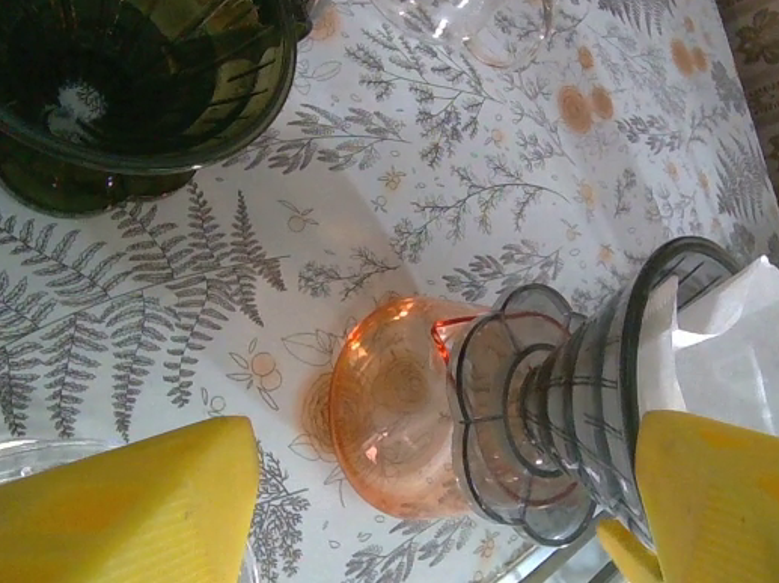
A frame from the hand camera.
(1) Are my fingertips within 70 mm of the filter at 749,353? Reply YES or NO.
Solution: NO
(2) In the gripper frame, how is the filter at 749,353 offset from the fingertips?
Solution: 109 mm right, 59 mm down, 97 mm forward
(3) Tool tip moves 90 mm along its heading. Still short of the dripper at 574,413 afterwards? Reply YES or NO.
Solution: NO
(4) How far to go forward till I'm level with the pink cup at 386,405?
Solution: 152 mm
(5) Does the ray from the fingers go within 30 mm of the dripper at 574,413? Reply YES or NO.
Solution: NO
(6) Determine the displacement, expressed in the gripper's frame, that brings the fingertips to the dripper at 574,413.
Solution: 39 mm right, 55 mm down, 63 mm forward
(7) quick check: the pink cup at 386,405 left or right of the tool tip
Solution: left
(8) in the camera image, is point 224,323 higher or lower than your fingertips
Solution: higher
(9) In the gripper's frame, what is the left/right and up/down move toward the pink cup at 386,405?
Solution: 27 mm left, 135 mm down
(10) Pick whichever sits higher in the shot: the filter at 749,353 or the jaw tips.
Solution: the filter at 749,353
